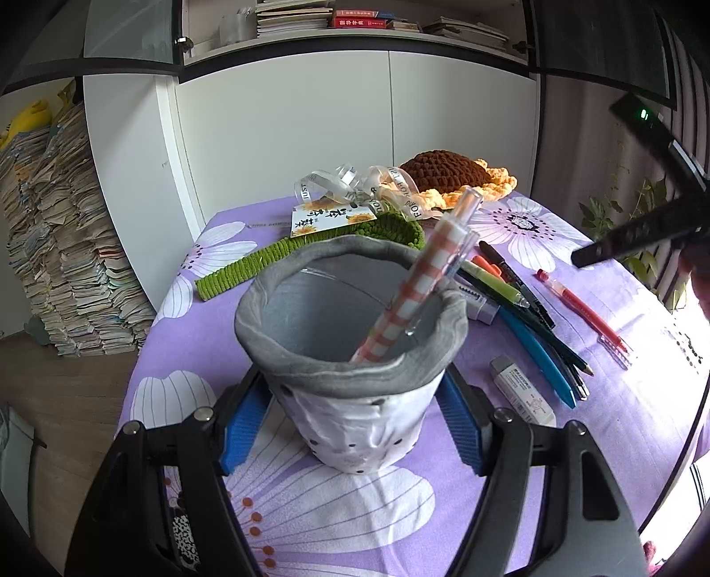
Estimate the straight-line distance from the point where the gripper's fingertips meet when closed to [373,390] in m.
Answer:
0.072

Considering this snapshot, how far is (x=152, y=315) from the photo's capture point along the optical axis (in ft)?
2.452

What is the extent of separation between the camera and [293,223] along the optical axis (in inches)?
11.79

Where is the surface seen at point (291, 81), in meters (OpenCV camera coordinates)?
(-0.147, -0.472, 0.472)

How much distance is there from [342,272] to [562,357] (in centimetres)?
17.6

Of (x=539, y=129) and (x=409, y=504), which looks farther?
(x=539, y=129)

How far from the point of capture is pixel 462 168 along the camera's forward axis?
30.0cm

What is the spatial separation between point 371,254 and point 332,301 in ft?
0.084

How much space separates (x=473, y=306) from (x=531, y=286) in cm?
9.0

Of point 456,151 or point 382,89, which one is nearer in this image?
point 382,89

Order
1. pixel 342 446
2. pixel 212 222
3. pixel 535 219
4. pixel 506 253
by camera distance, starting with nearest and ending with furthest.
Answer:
pixel 342 446 → pixel 506 253 → pixel 535 219 → pixel 212 222

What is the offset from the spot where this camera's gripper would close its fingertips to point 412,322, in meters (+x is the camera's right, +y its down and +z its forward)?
(0.019, -0.024, -0.040)

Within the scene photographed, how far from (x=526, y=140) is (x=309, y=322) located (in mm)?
949

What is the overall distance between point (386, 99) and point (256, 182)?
383 millimetres

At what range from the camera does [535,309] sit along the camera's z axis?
192 mm

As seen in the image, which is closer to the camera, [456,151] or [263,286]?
[263,286]

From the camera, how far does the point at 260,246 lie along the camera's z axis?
0.319m

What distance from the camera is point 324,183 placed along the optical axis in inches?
12.17

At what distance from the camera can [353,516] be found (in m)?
0.100

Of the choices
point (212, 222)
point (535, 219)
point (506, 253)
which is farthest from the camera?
point (212, 222)

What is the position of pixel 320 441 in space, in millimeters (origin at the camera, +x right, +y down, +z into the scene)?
(-14, 57, 91)

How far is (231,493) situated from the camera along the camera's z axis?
106mm

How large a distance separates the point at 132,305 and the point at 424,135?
107.3 centimetres

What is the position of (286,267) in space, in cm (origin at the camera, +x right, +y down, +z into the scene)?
(-2.6, -0.8, 9.8)

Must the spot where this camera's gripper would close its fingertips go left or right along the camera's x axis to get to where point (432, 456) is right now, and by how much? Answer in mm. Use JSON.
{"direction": "right", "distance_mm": 41}

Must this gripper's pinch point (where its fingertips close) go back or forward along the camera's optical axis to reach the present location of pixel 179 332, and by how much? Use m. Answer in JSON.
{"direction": "forward", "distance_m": 0.075}

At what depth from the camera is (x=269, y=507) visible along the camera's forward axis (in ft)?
0.334
